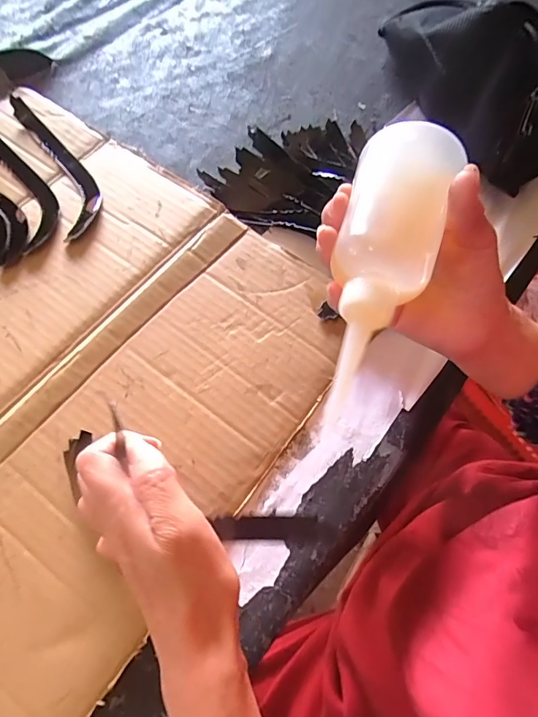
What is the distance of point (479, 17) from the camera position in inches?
15.98

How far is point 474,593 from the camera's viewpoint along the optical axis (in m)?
0.32

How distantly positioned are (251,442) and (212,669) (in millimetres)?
159

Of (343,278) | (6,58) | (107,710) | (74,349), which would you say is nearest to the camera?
(343,278)

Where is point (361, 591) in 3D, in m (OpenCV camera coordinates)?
(0.091, 0.230, 0.416)

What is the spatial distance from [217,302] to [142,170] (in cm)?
18.3

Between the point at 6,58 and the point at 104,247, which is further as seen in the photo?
the point at 6,58

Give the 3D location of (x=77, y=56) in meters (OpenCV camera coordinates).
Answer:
(-0.249, -0.392, 0.543)

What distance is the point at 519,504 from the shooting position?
33.5 cm

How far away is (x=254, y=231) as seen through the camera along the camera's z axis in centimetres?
42.3

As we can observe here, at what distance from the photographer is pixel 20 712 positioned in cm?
25.5

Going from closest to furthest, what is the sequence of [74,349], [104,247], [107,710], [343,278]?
[343,278] → [107,710] → [74,349] → [104,247]

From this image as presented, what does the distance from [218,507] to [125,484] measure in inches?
4.12

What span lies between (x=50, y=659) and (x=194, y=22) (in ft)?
2.48

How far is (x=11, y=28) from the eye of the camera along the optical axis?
0.57 metres

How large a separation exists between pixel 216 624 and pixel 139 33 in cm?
71.1

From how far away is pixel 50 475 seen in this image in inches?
12.21

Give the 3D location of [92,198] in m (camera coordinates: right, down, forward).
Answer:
(-0.177, -0.160, 0.419)

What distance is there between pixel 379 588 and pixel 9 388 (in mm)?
374

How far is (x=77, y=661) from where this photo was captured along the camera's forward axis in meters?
0.27

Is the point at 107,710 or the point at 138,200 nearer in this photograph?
the point at 107,710

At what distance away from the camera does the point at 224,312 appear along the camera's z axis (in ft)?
1.24
